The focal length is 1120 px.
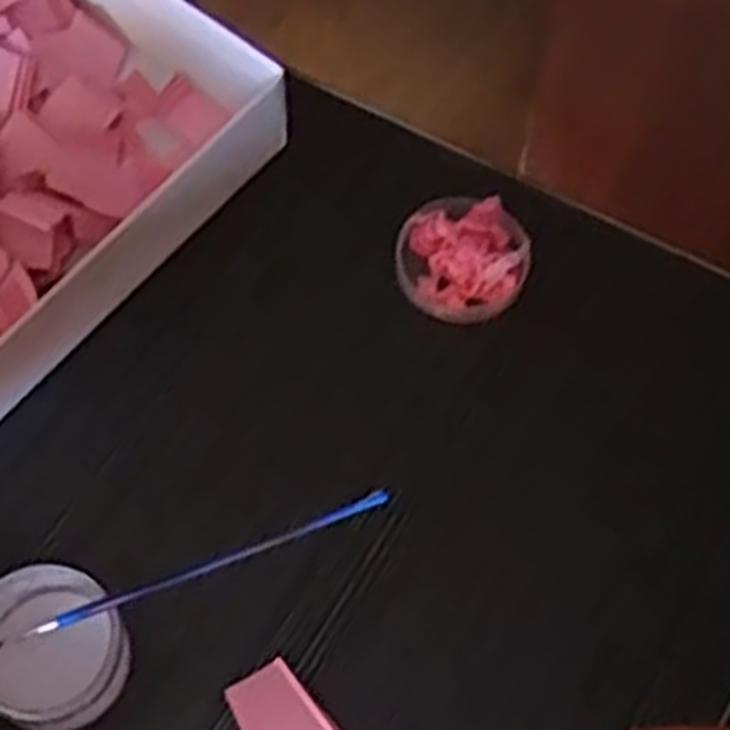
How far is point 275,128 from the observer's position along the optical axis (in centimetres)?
46.9

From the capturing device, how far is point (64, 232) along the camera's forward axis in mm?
449

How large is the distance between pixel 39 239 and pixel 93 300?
32 mm

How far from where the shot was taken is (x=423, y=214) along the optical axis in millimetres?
456

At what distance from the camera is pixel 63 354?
0.44 metres

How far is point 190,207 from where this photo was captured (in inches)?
18.35

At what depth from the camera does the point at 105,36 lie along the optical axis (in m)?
0.51

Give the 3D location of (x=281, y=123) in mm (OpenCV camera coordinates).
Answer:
(-35, -99, 468)

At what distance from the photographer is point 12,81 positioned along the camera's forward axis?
0.48 metres

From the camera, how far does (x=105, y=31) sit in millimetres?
513

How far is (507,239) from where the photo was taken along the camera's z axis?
1.485ft

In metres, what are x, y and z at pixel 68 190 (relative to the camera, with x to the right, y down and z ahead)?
(-0.123, -0.072, 0.463)

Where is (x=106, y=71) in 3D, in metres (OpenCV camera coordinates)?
(-0.116, -0.130, 0.503)
